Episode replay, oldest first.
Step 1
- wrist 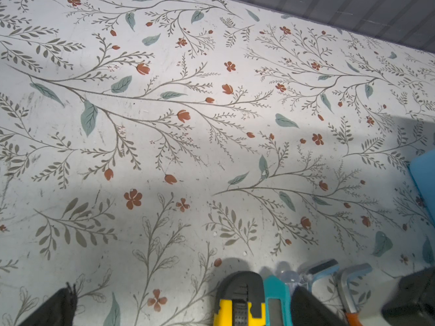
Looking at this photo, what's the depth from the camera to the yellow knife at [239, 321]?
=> around 164 millimeters
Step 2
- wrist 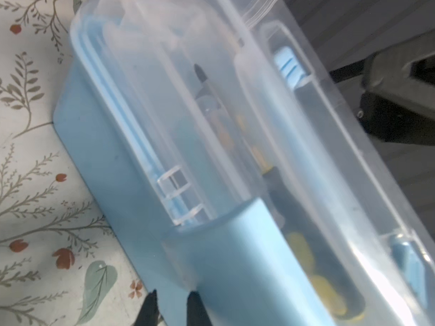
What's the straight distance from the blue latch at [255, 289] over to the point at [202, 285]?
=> around 22 millimeters
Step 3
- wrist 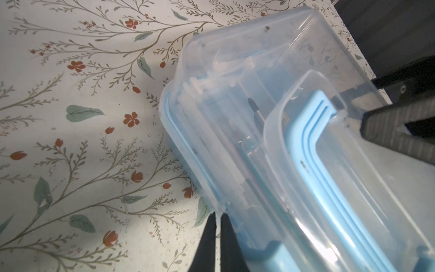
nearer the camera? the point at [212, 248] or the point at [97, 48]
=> the point at [212, 248]
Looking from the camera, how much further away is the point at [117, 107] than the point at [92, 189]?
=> around 28 millimeters
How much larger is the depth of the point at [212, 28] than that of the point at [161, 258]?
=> around 112 millimeters
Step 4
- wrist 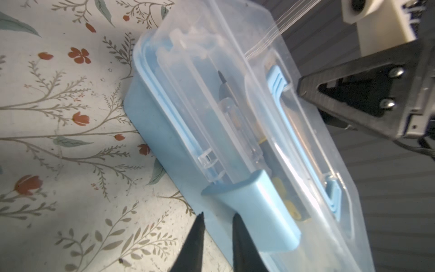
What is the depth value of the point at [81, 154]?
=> around 124 millimeters
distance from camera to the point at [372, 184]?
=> around 513 millimeters
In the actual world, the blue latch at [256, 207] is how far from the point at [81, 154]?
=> around 140 millimeters
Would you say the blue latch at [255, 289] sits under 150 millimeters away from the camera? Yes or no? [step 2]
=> yes
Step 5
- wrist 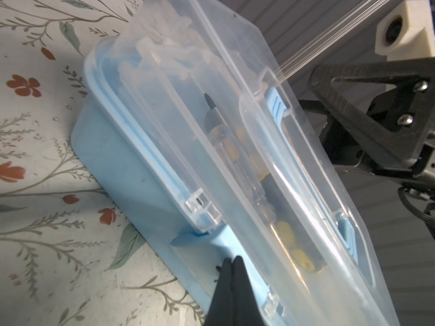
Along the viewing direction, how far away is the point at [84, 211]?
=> around 133 millimeters
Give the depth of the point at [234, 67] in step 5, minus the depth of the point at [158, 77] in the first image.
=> -171 millimeters
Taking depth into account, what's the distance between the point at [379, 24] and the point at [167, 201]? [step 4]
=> around 265 millimeters
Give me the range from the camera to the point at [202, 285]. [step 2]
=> around 87 millimeters
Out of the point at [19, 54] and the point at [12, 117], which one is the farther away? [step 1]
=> the point at [19, 54]
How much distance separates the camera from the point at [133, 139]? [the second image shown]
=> around 101 millimeters
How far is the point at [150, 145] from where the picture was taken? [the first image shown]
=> around 217 millimeters
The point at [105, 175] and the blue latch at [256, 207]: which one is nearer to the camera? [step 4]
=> the blue latch at [256, 207]
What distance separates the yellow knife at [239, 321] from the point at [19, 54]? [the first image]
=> around 314 millimeters
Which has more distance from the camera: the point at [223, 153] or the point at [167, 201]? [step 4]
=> the point at [167, 201]
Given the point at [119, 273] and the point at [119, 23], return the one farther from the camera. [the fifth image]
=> the point at [119, 23]
